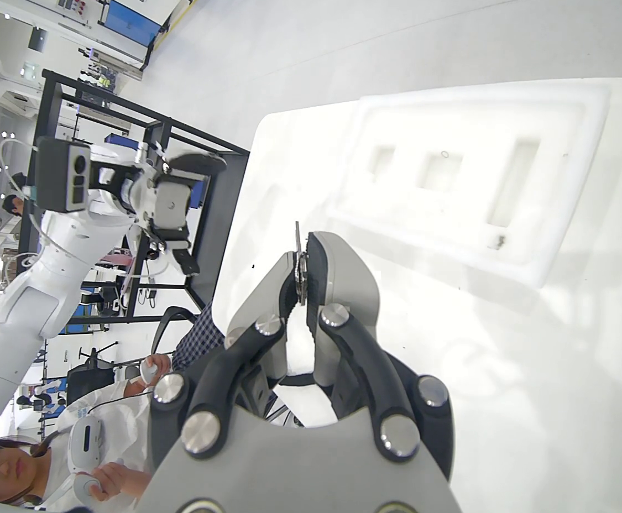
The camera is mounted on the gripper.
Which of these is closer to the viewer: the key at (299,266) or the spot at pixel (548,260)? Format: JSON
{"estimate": "key at (299,266)"}
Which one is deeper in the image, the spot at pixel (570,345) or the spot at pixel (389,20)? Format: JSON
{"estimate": "spot at pixel (389,20)"}
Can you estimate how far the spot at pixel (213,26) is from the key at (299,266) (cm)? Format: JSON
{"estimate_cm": 379.7}
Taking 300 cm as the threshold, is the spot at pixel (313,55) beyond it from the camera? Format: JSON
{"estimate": false}
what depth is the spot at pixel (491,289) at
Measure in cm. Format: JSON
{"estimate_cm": 30.8}
